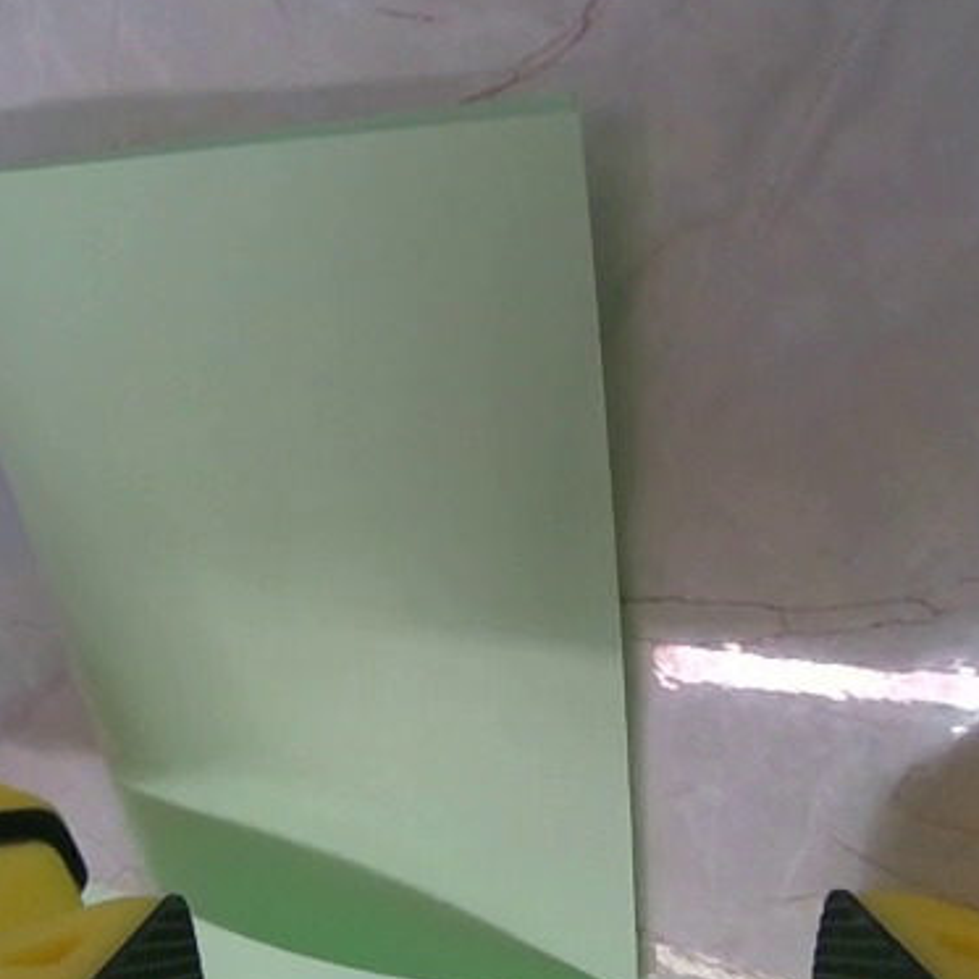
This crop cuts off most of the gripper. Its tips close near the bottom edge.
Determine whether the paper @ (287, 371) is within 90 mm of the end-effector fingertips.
Yep

